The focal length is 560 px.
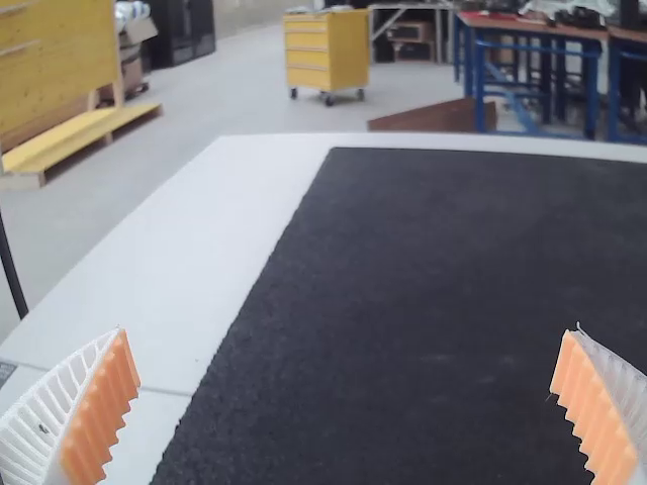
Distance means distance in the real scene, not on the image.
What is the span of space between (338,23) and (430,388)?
4090 millimetres

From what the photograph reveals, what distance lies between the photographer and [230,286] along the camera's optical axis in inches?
22.59

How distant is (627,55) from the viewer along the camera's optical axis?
2.53m

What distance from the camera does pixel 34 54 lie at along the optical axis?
3.33 metres

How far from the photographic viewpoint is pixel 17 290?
1143mm

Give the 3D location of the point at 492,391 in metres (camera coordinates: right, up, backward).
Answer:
(0.109, -0.105, -0.399)

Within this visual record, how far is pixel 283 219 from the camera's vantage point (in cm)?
71.3

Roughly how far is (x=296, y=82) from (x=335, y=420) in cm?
438.8

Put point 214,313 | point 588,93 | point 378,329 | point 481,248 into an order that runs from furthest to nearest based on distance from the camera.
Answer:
point 588,93 > point 481,248 > point 214,313 > point 378,329

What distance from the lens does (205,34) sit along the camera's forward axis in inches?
277.58

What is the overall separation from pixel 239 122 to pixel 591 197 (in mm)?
3623

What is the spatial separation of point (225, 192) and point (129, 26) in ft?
16.95

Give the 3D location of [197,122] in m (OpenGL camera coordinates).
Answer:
(-1.185, 1.018, -4.141)

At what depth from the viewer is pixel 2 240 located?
1.07 meters

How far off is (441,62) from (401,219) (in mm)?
5802

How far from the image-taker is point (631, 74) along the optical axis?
10.454 feet

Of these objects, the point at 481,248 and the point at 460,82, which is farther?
the point at 460,82

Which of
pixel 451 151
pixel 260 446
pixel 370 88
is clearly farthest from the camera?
pixel 370 88

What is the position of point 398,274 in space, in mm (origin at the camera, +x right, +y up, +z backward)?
(50, -22, -563)

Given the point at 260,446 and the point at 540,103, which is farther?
the point at 540,103

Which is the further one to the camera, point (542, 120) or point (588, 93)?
point (542, 120)

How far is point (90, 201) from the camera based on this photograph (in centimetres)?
280.2

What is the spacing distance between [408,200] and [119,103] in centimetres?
466.4
